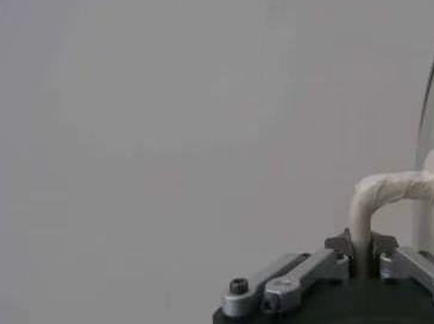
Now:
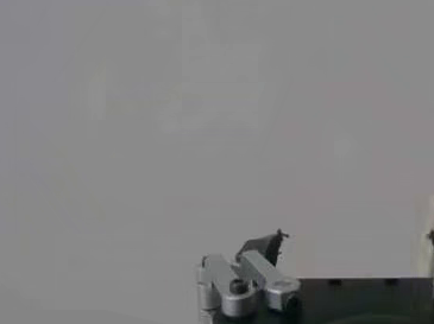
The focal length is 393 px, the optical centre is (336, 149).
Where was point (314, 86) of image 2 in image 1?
[357, 67]
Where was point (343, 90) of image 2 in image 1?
[387, 72]
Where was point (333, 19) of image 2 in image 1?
out of view
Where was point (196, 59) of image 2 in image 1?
[240, 45]
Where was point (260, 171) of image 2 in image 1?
[304, 155]
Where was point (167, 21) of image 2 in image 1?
[211, 8]
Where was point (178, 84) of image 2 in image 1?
[223, 70]
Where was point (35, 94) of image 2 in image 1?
[90, 82]
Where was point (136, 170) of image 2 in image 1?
[183, 154]
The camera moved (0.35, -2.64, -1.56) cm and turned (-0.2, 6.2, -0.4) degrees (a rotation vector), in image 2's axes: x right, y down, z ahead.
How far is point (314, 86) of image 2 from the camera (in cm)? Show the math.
Same point in image 1: (357, 67)
Lens distortion: small
Without the rotation = (357, 67) rotated by (0.2, -6.2, 0.4) degrees = (315, 66)
Shift in y = 66 - 86 = -20 px
Pixels from centre = 66 - 149 = -83 px
Depth = (focal length × move down - pixels from centre × move ahead) / shift = (393 × (-2.64) - (-83) × (-1.56)) / (-20) = (-1037.52 - 129.48) / (-20) = -1167 / (-20) = 58.4 cm
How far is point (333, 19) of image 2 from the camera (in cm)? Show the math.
Same point in image 1: out of view, so can't triangulate
Depth by eye ≈ 59.2 cm
